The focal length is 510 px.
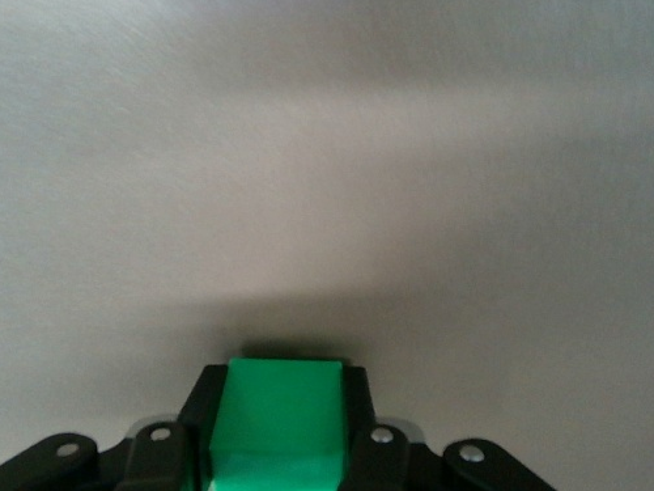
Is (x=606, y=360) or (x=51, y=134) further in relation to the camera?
(x=606, y=360)

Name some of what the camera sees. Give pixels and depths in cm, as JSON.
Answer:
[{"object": "green cube", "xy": [280, 430], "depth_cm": 12.9}]

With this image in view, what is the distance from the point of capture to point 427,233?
0.141 meters

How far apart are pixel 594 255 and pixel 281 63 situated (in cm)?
10.0

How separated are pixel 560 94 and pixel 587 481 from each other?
13.2 centimetres

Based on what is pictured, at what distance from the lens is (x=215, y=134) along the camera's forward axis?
0.429ft

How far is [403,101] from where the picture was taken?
0.126 metres

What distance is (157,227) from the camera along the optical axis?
14.3 centimetres

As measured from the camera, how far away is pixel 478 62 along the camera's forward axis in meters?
0.122

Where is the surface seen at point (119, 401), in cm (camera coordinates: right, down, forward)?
(-6.9, 5.2, 16.9)

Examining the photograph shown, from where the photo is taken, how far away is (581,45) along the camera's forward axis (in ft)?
0.391

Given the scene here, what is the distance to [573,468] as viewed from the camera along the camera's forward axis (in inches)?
6.86

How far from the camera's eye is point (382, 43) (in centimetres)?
12.1

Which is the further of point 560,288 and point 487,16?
point 560,288

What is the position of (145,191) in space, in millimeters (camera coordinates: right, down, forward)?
(-50, -15, 138)

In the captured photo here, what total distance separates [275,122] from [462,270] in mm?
66

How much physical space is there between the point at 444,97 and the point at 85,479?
119mm
